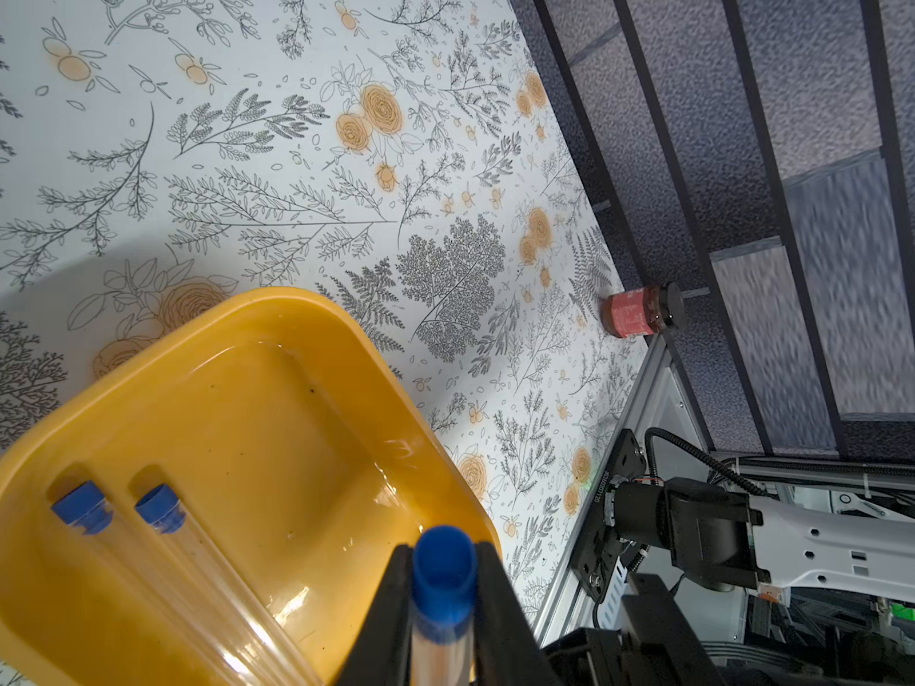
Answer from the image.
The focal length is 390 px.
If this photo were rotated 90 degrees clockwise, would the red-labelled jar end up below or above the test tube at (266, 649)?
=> below
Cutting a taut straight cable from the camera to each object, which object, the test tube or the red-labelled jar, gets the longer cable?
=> the red-labelled jar
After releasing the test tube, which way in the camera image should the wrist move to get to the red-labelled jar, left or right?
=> right
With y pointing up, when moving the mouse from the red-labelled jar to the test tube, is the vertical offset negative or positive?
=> negative
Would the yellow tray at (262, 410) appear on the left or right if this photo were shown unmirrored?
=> left
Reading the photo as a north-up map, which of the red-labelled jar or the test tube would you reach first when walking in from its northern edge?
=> the red-labelled jar
